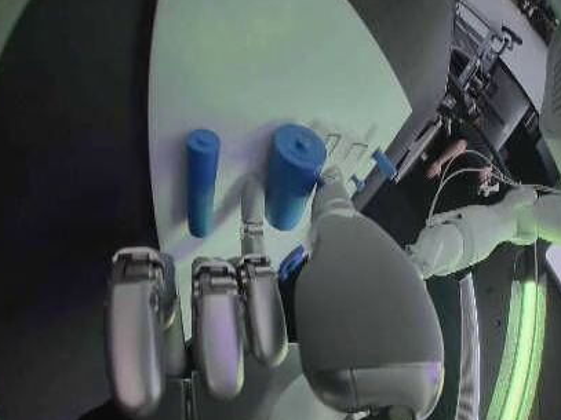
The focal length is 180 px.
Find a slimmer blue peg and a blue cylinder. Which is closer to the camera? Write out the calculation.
Slimmer blue peg: pixel (201, 179), depth ≈ 7.3 cm
Blue cylinder: pixel (291, 175), depth ≈ 10.8 cm
Depths: 7.3 < 10.8
Answer: slimmer blue peg
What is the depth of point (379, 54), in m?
0.112
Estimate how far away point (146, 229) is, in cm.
8.9
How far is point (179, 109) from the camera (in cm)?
6.0
